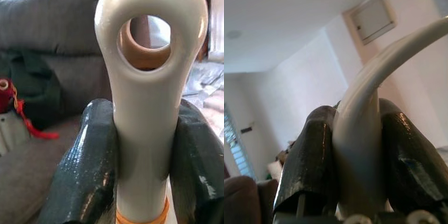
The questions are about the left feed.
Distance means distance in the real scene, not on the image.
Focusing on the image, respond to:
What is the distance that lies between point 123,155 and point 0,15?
1033 mm

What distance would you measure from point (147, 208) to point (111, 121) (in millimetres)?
40

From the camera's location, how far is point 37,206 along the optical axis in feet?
1.84

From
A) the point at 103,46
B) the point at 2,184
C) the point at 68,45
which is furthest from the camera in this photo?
the point at 68,45

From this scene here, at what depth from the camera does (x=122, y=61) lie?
0.06 metres

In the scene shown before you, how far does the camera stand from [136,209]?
0.310ft

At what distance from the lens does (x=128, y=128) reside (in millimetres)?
73

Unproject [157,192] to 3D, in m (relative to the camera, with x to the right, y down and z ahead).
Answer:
(0.017, 0.030, 0.091)

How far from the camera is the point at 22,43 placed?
35.31 inches

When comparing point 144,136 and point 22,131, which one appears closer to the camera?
point 144,136

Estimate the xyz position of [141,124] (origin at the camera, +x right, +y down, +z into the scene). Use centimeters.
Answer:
(0.9, 0.4, 7.0)

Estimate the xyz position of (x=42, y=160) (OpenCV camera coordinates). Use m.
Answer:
(-0.171, 0.121, 0.616)

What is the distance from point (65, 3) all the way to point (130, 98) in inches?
31.49

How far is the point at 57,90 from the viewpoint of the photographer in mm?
726

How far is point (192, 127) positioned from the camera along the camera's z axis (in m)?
0.07

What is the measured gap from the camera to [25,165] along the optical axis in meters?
0.60

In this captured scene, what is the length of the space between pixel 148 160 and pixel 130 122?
0.02 metres

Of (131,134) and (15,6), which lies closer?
(131,134)

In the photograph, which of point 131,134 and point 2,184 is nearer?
point 131,134

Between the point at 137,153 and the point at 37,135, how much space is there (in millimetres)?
637

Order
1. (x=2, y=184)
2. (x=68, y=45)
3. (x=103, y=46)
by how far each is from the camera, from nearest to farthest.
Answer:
1. (x=103, y=46)
2. (x=2, y=184)
3. (x=68, y=45)

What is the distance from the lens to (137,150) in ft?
0.25

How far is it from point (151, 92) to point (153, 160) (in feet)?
0.09
